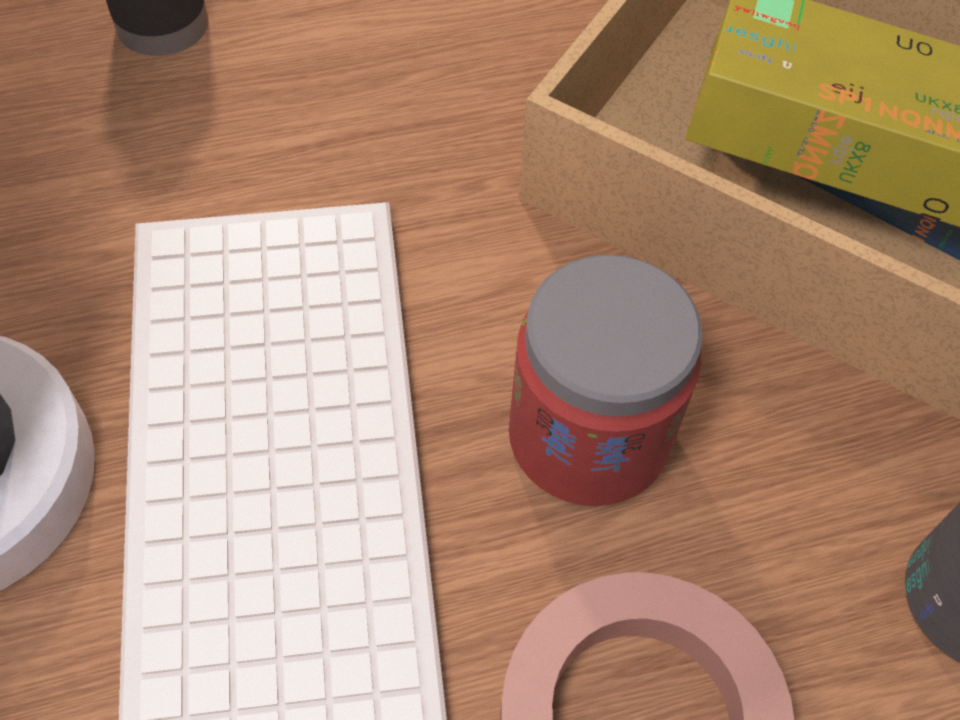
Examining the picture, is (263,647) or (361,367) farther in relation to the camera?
(361,367)

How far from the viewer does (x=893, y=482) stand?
1.731 feet

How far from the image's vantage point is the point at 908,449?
0.537m

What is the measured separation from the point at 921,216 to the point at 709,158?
11.5cm

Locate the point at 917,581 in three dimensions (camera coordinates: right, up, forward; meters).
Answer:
(0.187, -0.094, 0.482)

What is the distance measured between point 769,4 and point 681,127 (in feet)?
0.301

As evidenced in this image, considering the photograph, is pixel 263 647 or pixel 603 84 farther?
pixel 603 84

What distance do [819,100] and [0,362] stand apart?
389mm

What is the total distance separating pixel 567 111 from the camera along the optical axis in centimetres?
54.2

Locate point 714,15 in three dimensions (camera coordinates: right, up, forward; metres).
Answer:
(0.141, 0.208, 0.682)

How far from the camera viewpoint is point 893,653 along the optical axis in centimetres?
48.6

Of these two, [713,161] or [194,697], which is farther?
[713,161]

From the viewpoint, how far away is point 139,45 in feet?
2.139

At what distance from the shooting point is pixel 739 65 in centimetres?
52.4

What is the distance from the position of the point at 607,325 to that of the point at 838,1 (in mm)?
307

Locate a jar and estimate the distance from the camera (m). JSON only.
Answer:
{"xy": [603, 378], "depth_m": 0.438}

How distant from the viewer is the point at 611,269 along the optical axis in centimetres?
46.5

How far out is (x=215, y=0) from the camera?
68.2 centimetres
